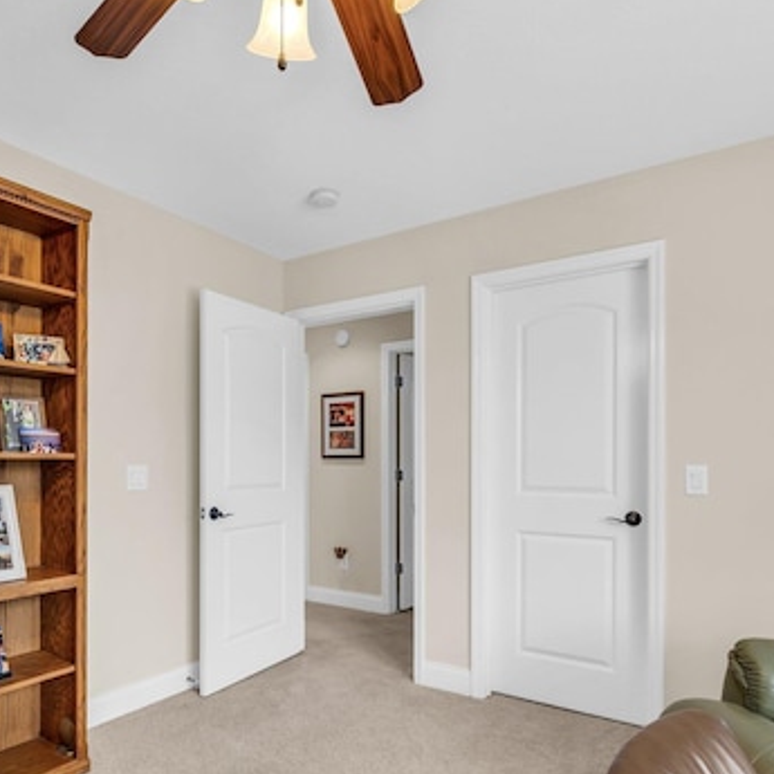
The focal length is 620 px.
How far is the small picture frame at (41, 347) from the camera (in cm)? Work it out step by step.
Opposite edges: (12, 347), (68, 351)
Actual size ≈ 21.5 cm
Size in pixels = sqrt((68 - 12)^2 + (351 - 347)^2) = 56 px
Distance = focal length * actual size / size in pixels = 620 * 21.5 / 56 = 238.0 cm
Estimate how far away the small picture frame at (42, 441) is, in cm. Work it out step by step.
Opposite edges: (19, 441), (61, 441)
Actual size ≈ 16.0 cm
Size in pixels = 61 - 19 = 42 px
Distance = focal length * actual size / size in pixels = 620 * 16.0 / 42 = 236.2 cm
